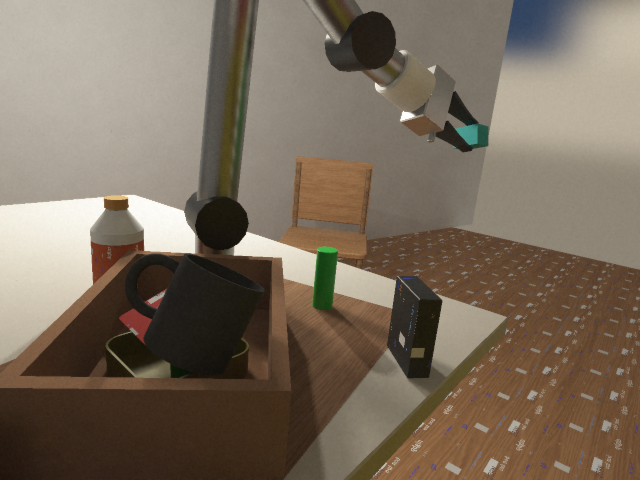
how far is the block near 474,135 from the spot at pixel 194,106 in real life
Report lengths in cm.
Roughly 232.2cm.
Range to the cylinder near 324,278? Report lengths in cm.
About 60.8cm.
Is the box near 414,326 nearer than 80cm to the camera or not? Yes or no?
yes
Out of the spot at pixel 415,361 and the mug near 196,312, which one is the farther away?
The spot at pixel 415,361 is the more distant one.
